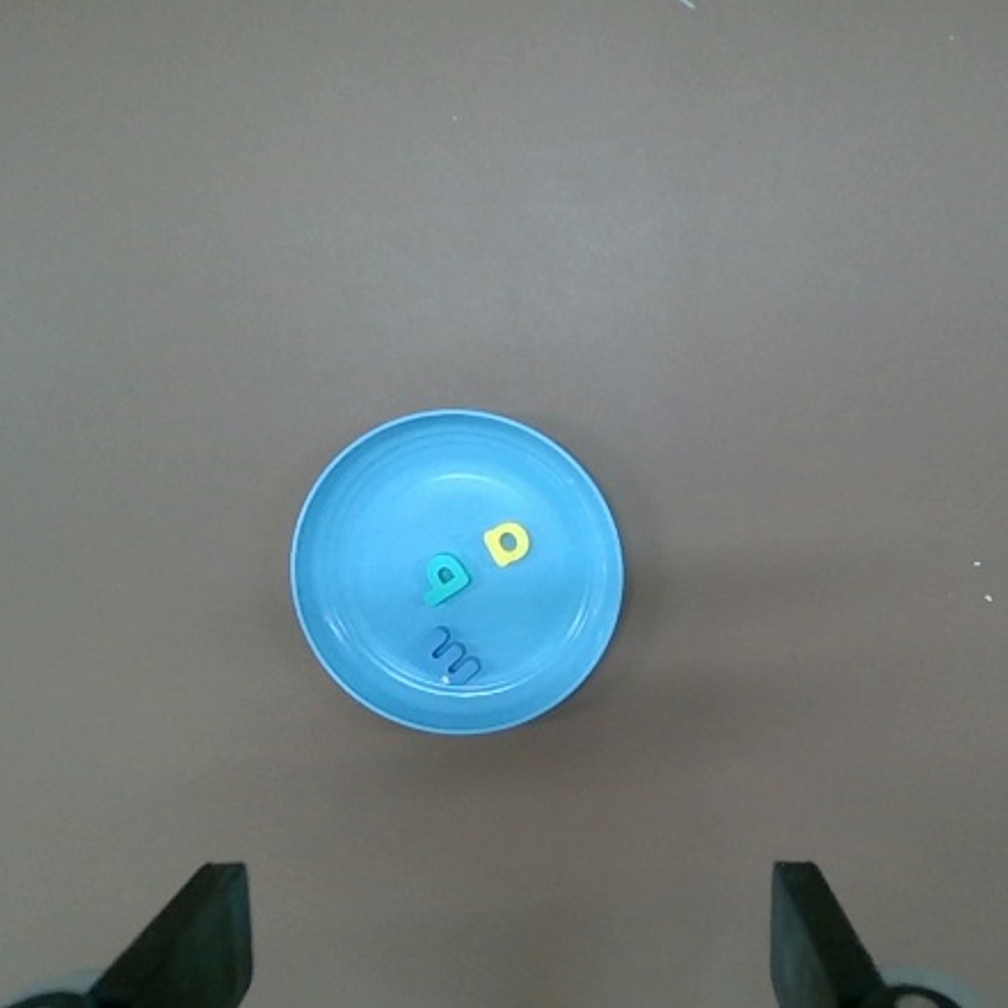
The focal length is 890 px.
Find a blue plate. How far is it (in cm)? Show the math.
Pixel: (458, 554)
Endpoints: (291, 572), (622, 572)
Apparent size = 622 - 291 = 331 px
Physical size ≈ 19.7 cm
Distance = focal length * physical size / apparent size = 890 * 19.7 / 331 = 53.0 cm
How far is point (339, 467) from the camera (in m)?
0.52
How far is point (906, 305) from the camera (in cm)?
52.2
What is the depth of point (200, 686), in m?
0.56
